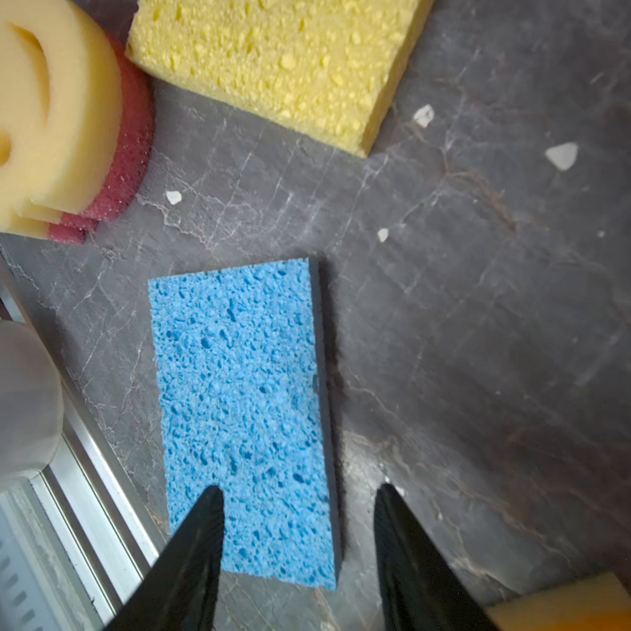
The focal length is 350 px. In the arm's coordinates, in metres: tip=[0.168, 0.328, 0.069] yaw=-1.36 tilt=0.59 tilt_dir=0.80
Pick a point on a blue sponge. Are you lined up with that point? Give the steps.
Blue sponge: at (234, 321)
Spot straight below the gripper: (338, 444)
Gap right in the picture ≈ -0.041 m
Gap up in the picture ≈ 0.047 m
Picture right, in the arm's axes = (cos(yaw), sin(yaw)) = (cos(-1.36), sin(-1.36)) = (0.209, -0.978)
Picture up, in the arm's axes = (-sin(yaw), cos(yaw)) = (0.978, 0.209)
Move = gap right × picture right + gap up × picture up = -0.041 × (0.209, -0.978) + 0.047 × (0.978, 0.209) = (0.037, 0.050) m
New position = tip + move = (0.168, 0.328) + (0.037, 0.050) = (0.205, 0.378) m
Length of the move = √(0.037² + 0.050²) = 0.062 m
Lined up (within 0.02 m)? 0.062 ≥ 0.02, so no
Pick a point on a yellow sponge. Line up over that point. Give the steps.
Yellow sponge: at (307, 64)
Spot straight below the gripper: (338, 444)
Gap right in the picture ≈ -0.008 m
Gap up in the picture ≈ 0.137 m
Picture right, in the arm's axes = (cos(yaw), sin(yaw)) = (cos(-1.36), sin(-1.36)) = (0.209, -0.978)
Picture up, in the arm's axes = (-sin(yaw), cos(yaw)) = (0.978, 0.209)
Move = gap right × picture right + gap up × picture up = -0.008 × (0.209, -0.978) + 0.137 × (0.978, 0.209) = (0.132, 0.036) m
New position = tip + move = (0.168, 0.328) + (0.132, 0.036) = (0.300, 0.364) m
Length of the move = √(0.132² + 0.036²) = 0.137 m
Lined up already (within 0.02 m)? 0.137 ≥ 0.02, so no
